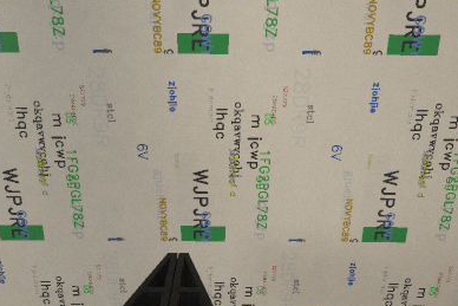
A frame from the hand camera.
Query: left or right of the gripper, the sheet of paper at <268, 160>?
Result: Right, no doubt.
Query: left or right of the gripper, the spot at <322, 32>?
Result: Right, no doubt.
Query: left or right of the gripper, the spot at <409, 168>?
Result: Right, no doubt.
Query: What's the image-vertical offset of the sheet of paper at <268, 160> from the gripper's line in the wrist camera (inches)?
Result: Move 1.3in up.
Query: What forward distance along the gripper's axis separates the fingertips from the spot at <409, 168> (inches)?
Result: Approximately 1.1in.
Query: I'm the arm. In my wrist camera, how far is the spot at <409, 168> above or below where I'm pointing (inches)?
Result: The spot at <409, 168> is 1.2in up.
